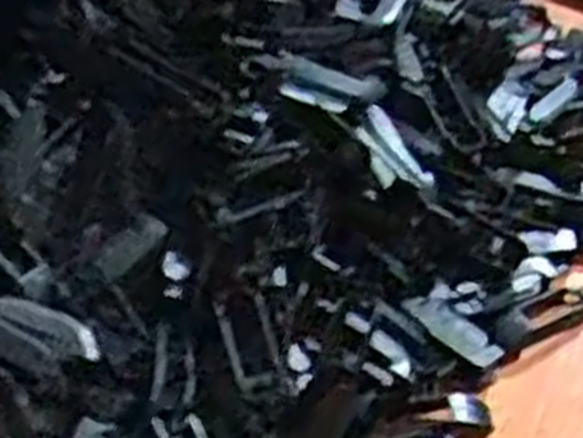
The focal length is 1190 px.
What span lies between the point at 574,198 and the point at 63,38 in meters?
0.240

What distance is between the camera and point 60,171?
46.6cm

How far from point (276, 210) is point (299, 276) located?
0.028m

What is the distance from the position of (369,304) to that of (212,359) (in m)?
0.071

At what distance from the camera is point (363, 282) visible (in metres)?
0.485

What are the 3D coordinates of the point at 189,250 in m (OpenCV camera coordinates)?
(-0.040, 0.012, 0.469)

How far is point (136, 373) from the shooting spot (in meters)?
0.438

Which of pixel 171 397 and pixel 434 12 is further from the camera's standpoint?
pixel 434 12

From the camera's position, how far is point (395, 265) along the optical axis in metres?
0.499

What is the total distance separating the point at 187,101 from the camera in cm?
48.3

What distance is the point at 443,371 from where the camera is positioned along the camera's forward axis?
478 millimetres

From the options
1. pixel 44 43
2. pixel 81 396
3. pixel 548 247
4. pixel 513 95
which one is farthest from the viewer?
pixel 513 95

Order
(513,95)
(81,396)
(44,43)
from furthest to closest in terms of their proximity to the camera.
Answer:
(513,95) > (44,43) > (81,396)

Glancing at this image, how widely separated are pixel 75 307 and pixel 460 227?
17.1cm

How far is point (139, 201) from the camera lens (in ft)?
1.548

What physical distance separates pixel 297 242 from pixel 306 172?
31mm

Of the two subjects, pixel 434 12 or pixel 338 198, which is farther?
pixel 434 12

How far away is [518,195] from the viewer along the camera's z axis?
1.759 feet

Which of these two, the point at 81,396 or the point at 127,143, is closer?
the point at 81,396

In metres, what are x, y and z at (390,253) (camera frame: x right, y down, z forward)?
(0.042, 0.014, 0.499)

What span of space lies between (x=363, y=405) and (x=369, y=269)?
0.067 metres

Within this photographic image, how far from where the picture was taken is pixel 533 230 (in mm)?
523

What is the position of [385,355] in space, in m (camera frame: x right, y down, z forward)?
(0.038, 0.054, 0.468)
